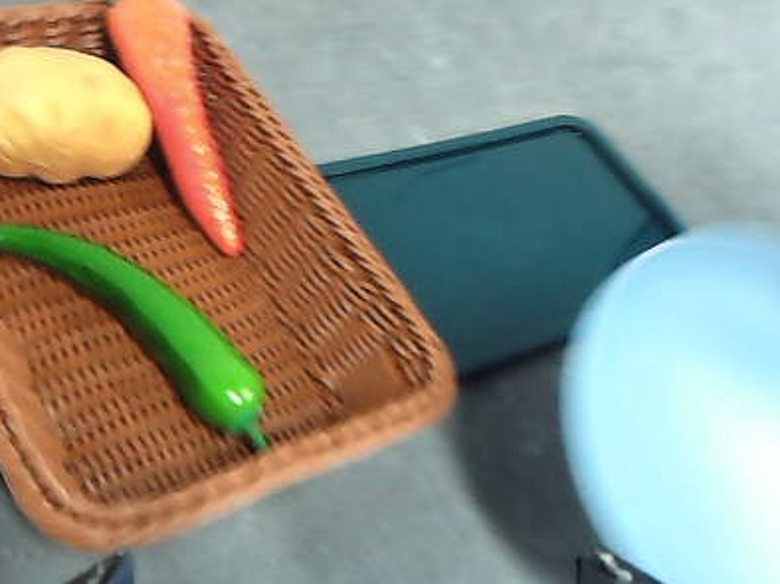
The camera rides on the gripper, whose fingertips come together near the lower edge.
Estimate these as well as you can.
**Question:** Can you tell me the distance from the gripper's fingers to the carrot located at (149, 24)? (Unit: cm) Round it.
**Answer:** 40

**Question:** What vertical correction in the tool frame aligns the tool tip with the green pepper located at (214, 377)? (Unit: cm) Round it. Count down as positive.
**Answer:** +6

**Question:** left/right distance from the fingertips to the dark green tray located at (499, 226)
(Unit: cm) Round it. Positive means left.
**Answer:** -9

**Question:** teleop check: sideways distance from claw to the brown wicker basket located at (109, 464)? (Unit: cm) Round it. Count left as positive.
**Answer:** +11

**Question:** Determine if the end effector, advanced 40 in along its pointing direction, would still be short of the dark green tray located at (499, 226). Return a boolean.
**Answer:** False

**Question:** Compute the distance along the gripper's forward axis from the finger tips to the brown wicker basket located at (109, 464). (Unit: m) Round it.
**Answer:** 0.23

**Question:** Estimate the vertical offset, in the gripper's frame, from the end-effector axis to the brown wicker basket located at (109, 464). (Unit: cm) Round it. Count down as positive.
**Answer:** +9

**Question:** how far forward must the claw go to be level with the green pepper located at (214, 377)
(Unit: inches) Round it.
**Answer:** 10

